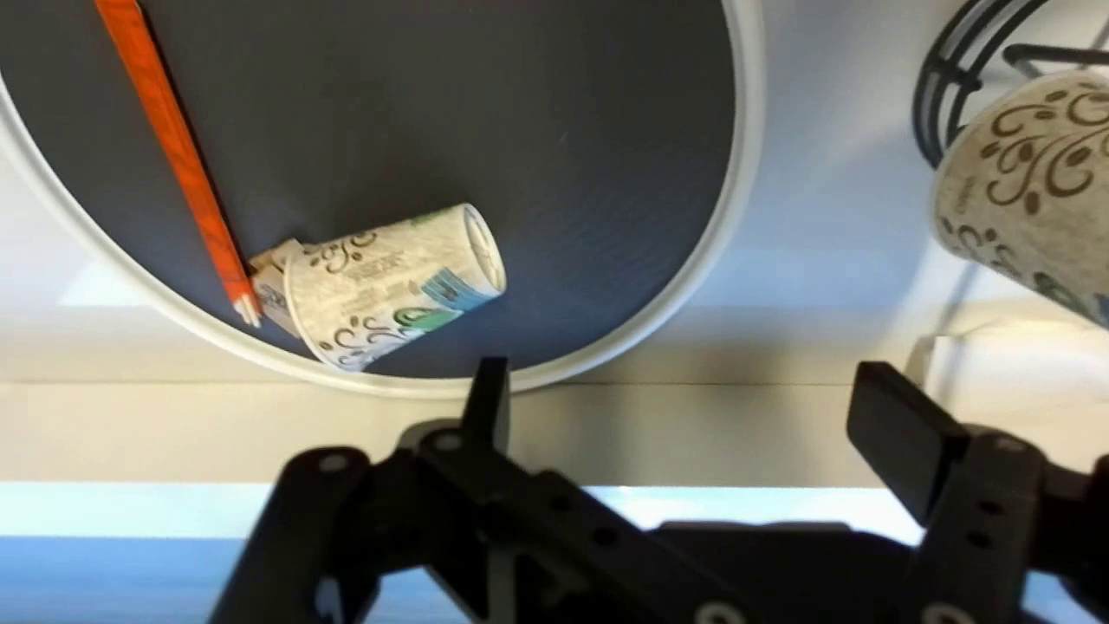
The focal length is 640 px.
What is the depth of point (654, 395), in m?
0.552
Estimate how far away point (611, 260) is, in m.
0.439
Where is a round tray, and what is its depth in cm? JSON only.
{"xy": [564, 113], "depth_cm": 36.5}
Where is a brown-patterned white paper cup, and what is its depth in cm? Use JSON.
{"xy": [1022, 176], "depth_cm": 23.4}
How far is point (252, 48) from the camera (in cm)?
34.3
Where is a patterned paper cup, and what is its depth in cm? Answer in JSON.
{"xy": [386, 282], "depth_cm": 36.9}
